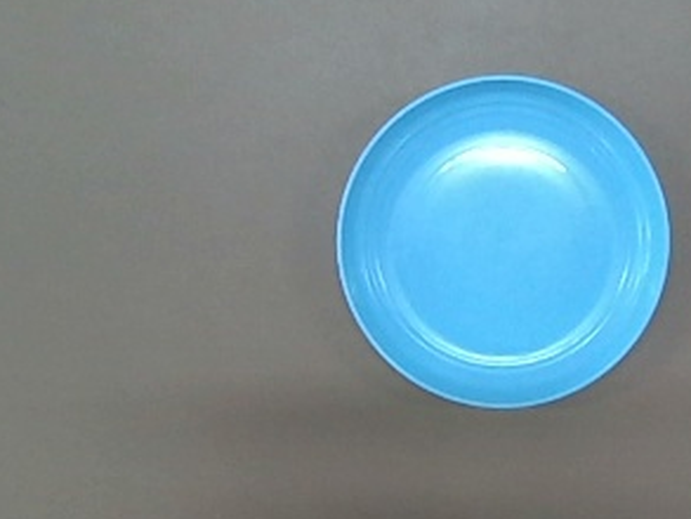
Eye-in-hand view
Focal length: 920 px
Depth reading at the blue plate at x=503, y=244? Roughly is fine. Reply in plain English. Answer: Looking through the camera, the blue plate at x=503, y=244 is about 56 centimeters away.
How broad is the blue plate at x=503, y=244? Roughly is fine. Reply in plain English. Answer: The width of the blue plate at x=503, y=244 is 20 centimeters.
